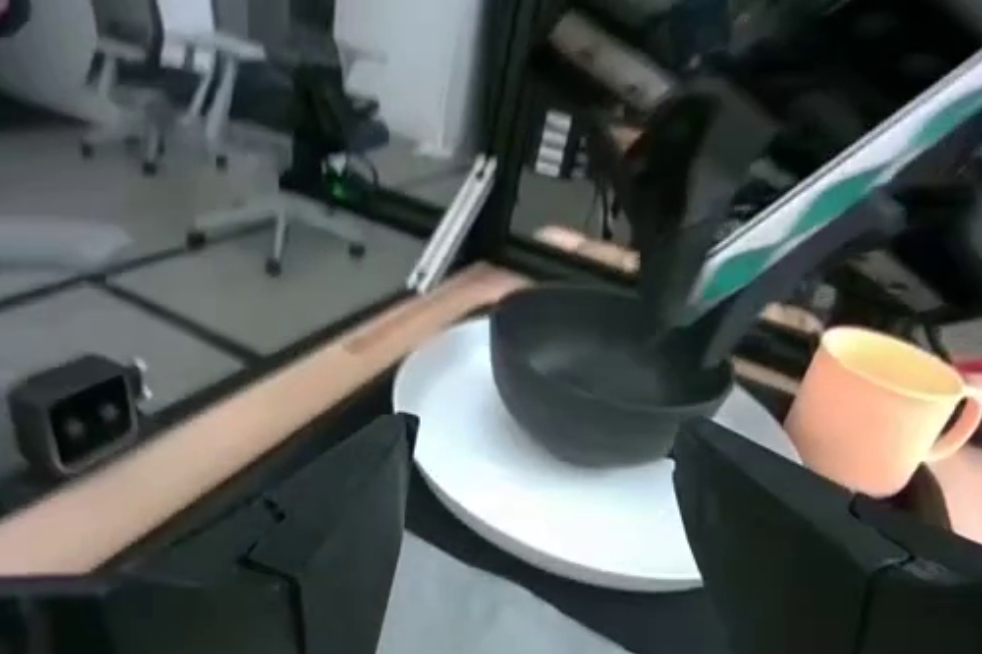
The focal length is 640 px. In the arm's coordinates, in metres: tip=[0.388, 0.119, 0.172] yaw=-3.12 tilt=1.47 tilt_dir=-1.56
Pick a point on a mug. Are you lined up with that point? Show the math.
Mug: pixel (876, 407)
Spot straight below the gripper: below the picture
Offset right in the picture ≈ 0.237 m
Offset up in the picture ≈ 0.236 m
Picture right, in the arm's axes = (cos(yaw), sin(yaw)) = (cos(-3.12), sin(-3.12)) = (-1.000, -0.022)
Picture up, in the arm's axes = (-sin(yaw), cos(yaw)) = (0.022, -1.000)
Move = offset right × picture right + offset up × picture up = 0.237 × (-1.000, -0.022) + 0.236 × (0.022, -1.000) = (-0.232, -0.241) m
New position = tip + move = (0.388, 0.119) + (-0.232, -0.241) = (0.156, -0.122) m
Distance to move = √((-0.232)² + (-0.241)²) = 0.335 m
Lined up (within 0.02 m)? 0.335 ≥ 0.02, so no
